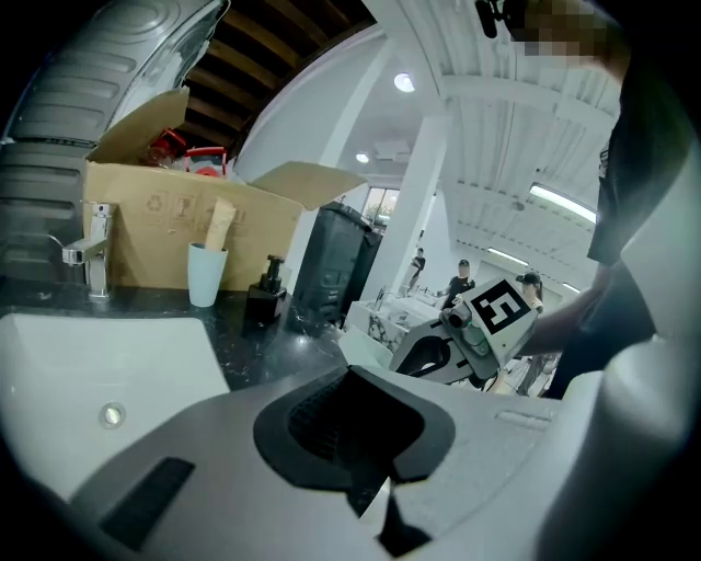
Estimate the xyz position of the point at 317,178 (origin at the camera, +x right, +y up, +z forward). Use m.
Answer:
(-0.122, 0.401, 0.562)

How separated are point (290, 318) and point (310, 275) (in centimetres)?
65.8

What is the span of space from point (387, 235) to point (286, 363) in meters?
1.29

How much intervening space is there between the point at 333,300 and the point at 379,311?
384 mm

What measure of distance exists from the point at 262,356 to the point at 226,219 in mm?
253

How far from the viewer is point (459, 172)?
2015 millimetres

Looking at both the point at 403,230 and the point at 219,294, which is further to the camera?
the point at 403,230

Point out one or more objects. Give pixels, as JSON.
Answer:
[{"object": "basin", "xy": [103, 356]}]

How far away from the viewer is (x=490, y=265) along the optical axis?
3.63 meters

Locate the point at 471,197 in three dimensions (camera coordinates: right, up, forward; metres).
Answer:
(2.239, 1.566, 2.427)

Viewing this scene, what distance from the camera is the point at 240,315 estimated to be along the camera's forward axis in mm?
312

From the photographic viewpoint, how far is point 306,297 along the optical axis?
3.372 feet

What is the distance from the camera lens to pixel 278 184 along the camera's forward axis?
590 mm

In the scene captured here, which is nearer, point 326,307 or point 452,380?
point 452,380

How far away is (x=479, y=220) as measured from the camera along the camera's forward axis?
2.96 metres

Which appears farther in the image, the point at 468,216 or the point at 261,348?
the point at 468,216

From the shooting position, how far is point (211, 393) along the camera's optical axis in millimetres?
138

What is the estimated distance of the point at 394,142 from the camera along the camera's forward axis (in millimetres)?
3234
